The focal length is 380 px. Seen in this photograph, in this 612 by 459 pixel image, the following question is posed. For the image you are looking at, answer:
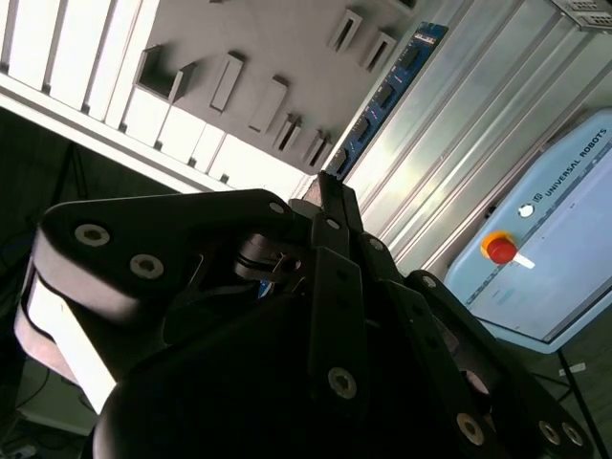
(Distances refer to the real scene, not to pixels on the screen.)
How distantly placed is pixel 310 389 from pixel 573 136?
0.42 meters

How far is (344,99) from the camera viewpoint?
0.38 m

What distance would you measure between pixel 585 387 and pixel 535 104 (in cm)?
222.5

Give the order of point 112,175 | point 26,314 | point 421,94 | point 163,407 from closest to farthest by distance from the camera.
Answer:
1. point 163,407
2. point 26,314
3. point 421,94
4. point 112,175

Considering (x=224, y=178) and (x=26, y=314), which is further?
(x=224, y=178)

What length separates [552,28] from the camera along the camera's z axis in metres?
0.35

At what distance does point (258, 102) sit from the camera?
1.237 feet

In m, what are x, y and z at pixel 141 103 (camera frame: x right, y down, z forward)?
(-0.169, -0.127, 0.387)

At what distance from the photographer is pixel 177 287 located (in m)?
0.07

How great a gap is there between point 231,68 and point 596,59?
13.83 inches

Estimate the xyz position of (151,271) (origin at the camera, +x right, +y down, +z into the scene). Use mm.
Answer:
(-29, 8, 72)

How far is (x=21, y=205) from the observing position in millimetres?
1319

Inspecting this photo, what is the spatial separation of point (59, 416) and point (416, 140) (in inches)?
85.07

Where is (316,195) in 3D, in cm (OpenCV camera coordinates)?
(0.4, -1.2, 14.9)

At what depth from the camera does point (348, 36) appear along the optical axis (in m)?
0.33

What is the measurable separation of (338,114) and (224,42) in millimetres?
128

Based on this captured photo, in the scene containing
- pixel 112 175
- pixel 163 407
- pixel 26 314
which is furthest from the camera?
pixel 112 175

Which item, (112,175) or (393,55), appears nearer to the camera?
(393,55)

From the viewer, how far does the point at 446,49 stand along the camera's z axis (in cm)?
35.9

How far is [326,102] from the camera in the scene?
37.9 centimetres

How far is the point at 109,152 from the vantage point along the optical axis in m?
0.41

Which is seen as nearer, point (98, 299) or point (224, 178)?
point (98, 299)

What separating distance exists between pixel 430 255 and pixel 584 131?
8.20 inches
